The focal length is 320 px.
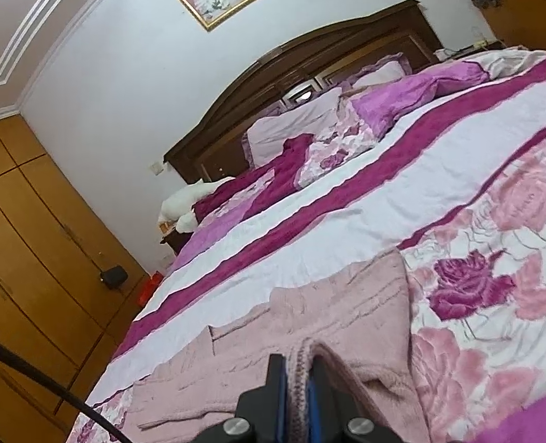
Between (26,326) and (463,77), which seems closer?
(463,77)

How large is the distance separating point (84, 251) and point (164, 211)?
31.32 inches

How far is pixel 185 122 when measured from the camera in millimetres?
2203

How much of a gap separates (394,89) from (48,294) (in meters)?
2.322

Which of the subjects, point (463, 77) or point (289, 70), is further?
point (289, 70)

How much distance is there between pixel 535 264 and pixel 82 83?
2.929 meters

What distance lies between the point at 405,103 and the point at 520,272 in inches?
26.37

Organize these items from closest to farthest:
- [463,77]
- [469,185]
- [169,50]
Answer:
1. [469,185]
2. [463,77]
3. [169,50]

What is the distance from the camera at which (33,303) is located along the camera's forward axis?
65.39 inches

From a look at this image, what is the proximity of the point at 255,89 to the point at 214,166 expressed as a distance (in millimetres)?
598

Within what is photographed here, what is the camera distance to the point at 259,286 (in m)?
0.566

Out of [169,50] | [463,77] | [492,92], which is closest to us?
[492,92]

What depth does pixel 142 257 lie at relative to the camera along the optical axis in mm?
2732

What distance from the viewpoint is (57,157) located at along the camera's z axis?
2416 mm

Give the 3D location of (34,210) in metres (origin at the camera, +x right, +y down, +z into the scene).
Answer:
(-1.883, -0.188, 2.012)

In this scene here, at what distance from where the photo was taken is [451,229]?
33.0 cm

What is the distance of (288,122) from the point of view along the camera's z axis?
1900 millimetres

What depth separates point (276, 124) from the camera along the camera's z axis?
76.39 inches

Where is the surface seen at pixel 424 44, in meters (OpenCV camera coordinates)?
(0.934, -1.206, 1.669)

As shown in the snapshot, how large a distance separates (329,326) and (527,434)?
0.227m

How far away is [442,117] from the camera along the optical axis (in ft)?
1.889

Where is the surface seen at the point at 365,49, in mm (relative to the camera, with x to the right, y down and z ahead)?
(560, -1140, 1777)
